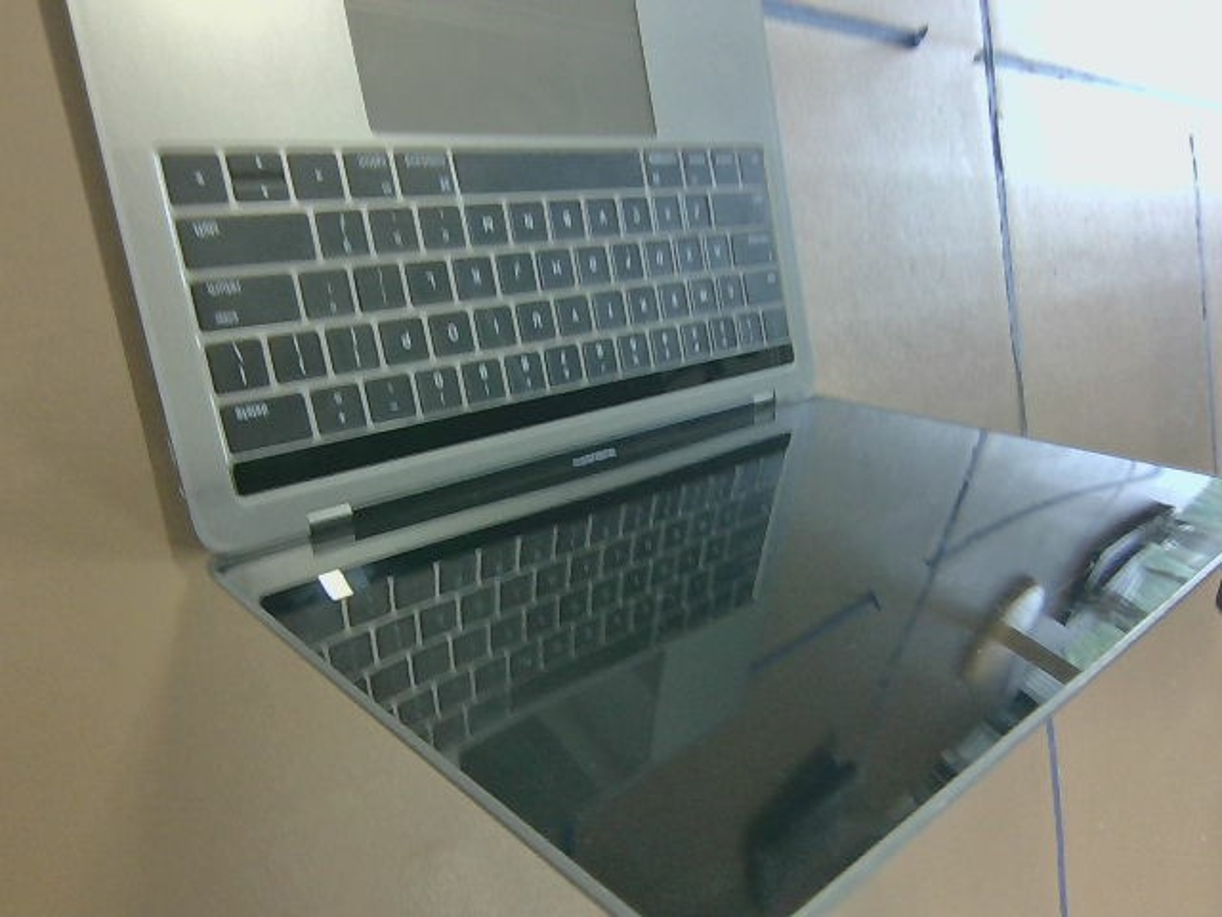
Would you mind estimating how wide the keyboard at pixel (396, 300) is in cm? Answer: 10.7 centimetres
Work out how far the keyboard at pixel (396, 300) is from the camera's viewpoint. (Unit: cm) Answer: 31.6 centimetres
